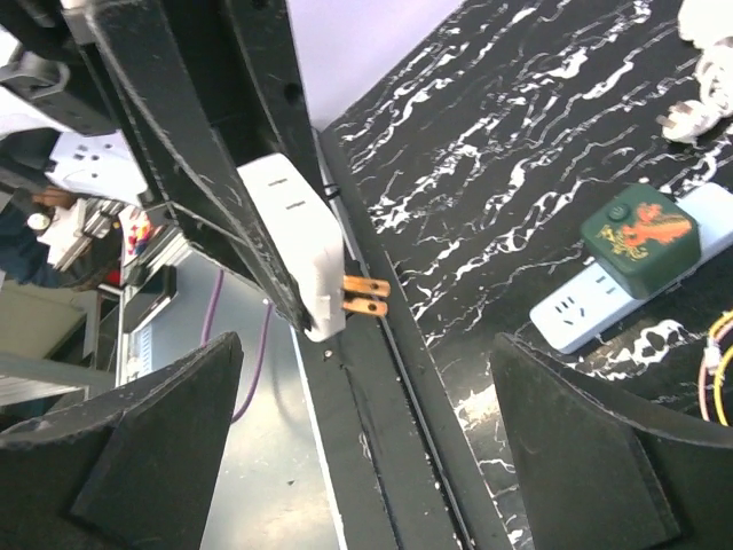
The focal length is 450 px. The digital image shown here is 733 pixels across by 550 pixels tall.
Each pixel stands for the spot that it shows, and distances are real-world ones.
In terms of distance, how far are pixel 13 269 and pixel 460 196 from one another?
1484 millimetres

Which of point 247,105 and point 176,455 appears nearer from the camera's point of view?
point 176,455

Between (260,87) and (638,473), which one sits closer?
(638,473)

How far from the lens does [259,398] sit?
1.985 feet

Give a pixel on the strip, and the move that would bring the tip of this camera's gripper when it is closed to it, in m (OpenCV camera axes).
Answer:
[575, 313], offset (0.171, 0.008, 0.221)

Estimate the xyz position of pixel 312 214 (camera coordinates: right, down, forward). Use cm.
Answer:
(-1.9, -2.1, 14.7)

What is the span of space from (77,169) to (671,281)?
0.562 m

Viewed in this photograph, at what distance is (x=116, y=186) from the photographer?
467 mm

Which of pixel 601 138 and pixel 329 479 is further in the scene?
pixel 329 479

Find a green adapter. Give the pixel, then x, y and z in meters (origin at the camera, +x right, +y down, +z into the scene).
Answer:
[639, 235], at (0.184, -0.030, 0.305)

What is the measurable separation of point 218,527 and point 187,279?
444 mm

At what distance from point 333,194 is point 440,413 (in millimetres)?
319

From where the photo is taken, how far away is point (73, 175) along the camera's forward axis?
0.454 metres

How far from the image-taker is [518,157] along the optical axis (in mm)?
492

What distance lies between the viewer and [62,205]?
124.0cm

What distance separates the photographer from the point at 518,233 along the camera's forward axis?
0.459m

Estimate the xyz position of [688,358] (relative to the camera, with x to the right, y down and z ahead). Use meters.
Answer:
(0.240, 0.059, 0.335)

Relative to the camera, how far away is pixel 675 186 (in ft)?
1.258

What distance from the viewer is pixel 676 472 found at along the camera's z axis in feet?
0.192
